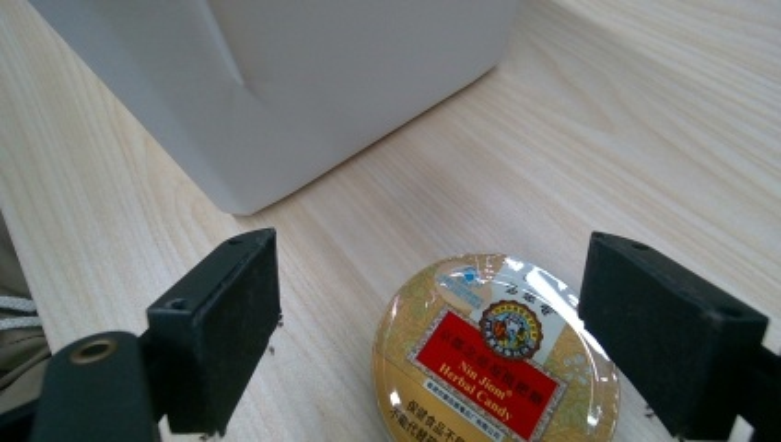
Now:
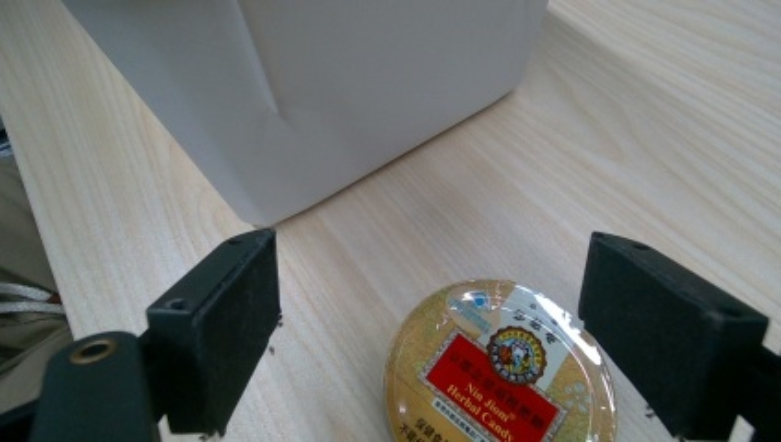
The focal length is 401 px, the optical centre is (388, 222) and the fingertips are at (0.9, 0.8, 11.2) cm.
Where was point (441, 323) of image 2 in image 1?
[430, 301]
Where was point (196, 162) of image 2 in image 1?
[172, 155]
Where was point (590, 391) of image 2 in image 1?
[590, 362]
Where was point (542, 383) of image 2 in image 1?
[539, 357]
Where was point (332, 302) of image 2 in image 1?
[317, 290]
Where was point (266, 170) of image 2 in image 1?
[239, 153]
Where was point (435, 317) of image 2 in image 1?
[424, 295]
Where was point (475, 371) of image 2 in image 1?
[468, 349]
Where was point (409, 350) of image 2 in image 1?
[398, 331]
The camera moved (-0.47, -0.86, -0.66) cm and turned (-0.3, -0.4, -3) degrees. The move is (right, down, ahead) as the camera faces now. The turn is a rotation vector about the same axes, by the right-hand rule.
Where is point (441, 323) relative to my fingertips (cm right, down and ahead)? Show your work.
In image 1: (430, 301)
Lens distortion: small
Corrected for the turn = (430, 301) rotated by (0.3, 0.4, 3) degrees = (429, 301)
Shift in y = 301 - 323 = -22 px
Pixels from centre = 301 - 222 = 79 px
Depth = (focal length * move down - pixels from centre * move ahead) / shift = (401 * (-0.86) - 79 * (-0.66)) / (-22) = (-344.86 - (-52.14)) / (-22) = -292.72 / (-22) = 13.3 cm
Right of the camera = (x - centre x) * depth / focal length = (441 - 388) * 13.3 / 401 = 1.8 cm
Down from the camera = (y - centre y) * depth / focal length = (323 - 222) * 13.3 / 401 = 3.3 cm
Offset = (right, down, depth) - fingertips = (1.8, 3.3, 13.3) - (0.9, 0.8, 11.2) = (0.9, 2.5, 2.1) cm
Between the fingers? no
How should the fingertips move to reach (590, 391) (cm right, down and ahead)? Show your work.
In image 1: (590, 362)
Lens distortion: small
Corrected for the turn = (590, 362) rotated by (0.3, 0.4, 3) degrees = (586, 371)
Shift in y = 371 - 391 = -20 px
Pixels from centre = 371 - 222 = 149 px
Depth = (focal length * move down - pixels from centre * move ahead) / shift = (401 * (-0.86) - 149 * (-0.66)) / (-20) = (-344.86 - (-98.34)) / (-20) = -246.52 / (-20) = 12.3 cm
Right of the camera = (x - centre x) * depth / focal length = (590 - 388) * 12.3 / 401 = 6.2 cm
Down from the camera = (y - centre y) * depth / focal length = (391 - 222) * 12.3 / 401 = 5.2 cm
Offset = (right, down, depth) - fingertips = (6.2, 5.2, 12.3) - (0.9, 0.8, 11.2) = (5.3, 4.4, 1.1) cm
Between the fingers? no
